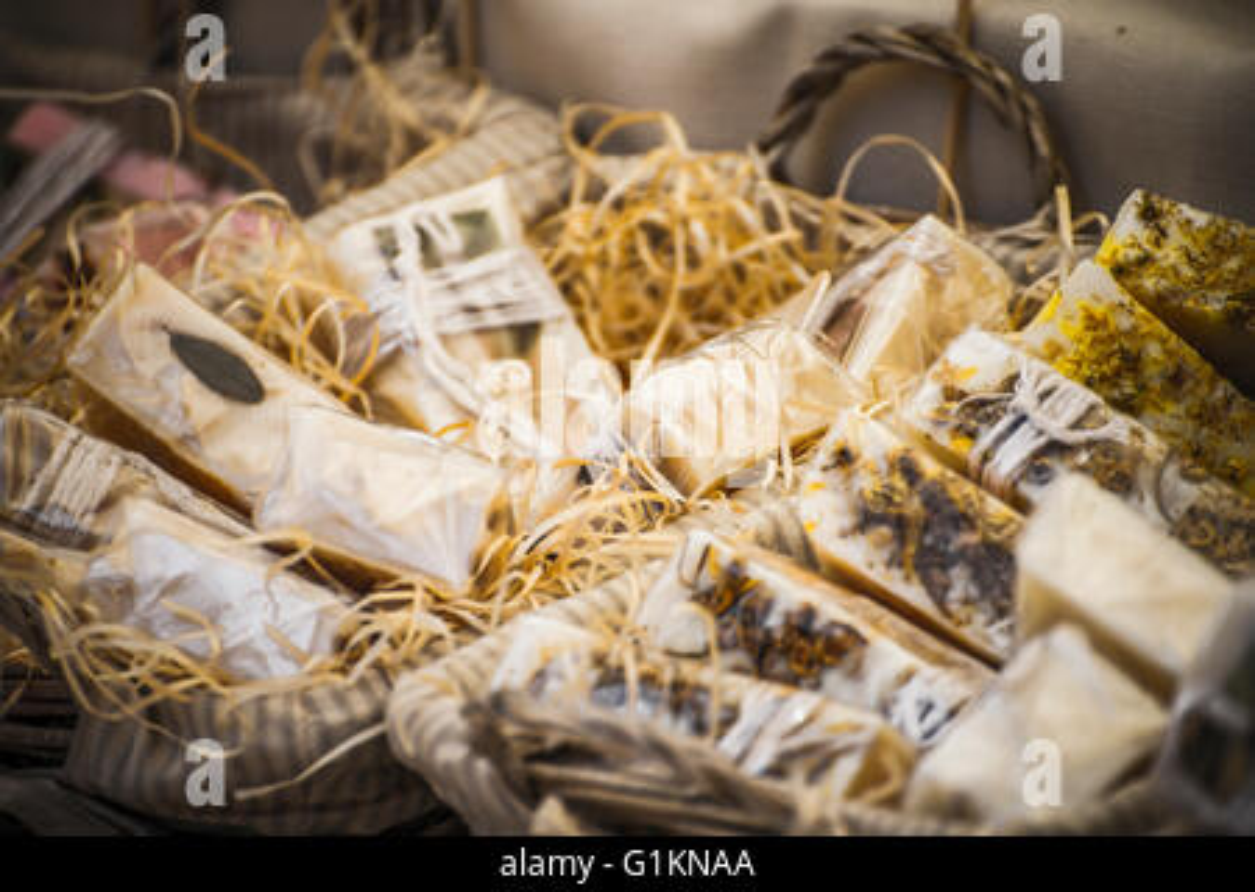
Input: Work out how far the cream colored soap at [193, 383] is from the camera's viewpoint. (in millimeters)
Output: 418 mm
